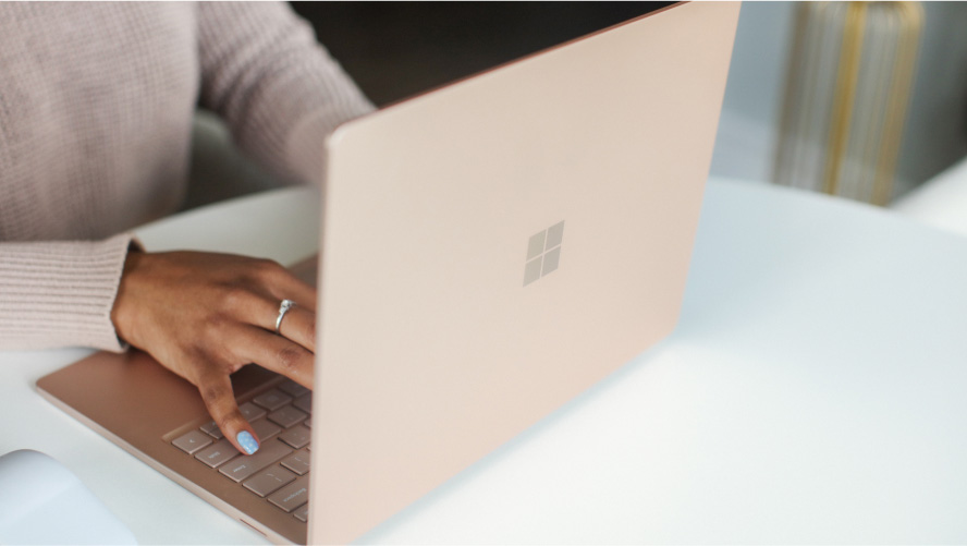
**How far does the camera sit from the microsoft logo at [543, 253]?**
Looks like 27.1 inches.

